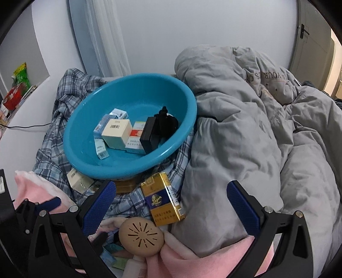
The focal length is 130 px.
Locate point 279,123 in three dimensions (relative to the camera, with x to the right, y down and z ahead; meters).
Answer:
(0.283, -0.050, 0.251)

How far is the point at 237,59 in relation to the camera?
0.37 metres

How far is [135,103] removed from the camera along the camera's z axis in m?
0.42

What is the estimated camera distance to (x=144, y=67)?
128.3 centimetres

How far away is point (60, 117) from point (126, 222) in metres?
0.40

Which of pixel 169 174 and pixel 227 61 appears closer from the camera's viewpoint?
pixel 169 174

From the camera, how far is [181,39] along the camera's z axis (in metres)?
1.01

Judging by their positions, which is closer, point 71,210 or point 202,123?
point 71,210

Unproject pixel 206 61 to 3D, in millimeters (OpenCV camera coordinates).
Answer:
(105, -236, 318)

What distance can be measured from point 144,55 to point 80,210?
148.6cm

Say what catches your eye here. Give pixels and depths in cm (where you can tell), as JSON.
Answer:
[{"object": "gold-and-blue pack", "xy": [163, 199], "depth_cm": 19.7}, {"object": "pale box", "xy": [116, 133], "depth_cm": 28.8}, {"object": "grey duvet", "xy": [256, 128], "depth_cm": 20.5}, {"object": "tan round case", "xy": [141, 237], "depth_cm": 17.5}, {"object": "plaid cloth", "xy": [49, 149]}, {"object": "blue basin", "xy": [188, 111], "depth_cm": 26.0}]

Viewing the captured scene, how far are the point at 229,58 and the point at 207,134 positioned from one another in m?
0.33

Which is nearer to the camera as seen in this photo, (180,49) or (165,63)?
(180,49)

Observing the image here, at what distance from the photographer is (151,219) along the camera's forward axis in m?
0.22

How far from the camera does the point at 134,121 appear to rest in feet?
1.27

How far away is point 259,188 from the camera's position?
14.9 centimetres

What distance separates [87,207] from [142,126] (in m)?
0.29

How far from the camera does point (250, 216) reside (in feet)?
0.22
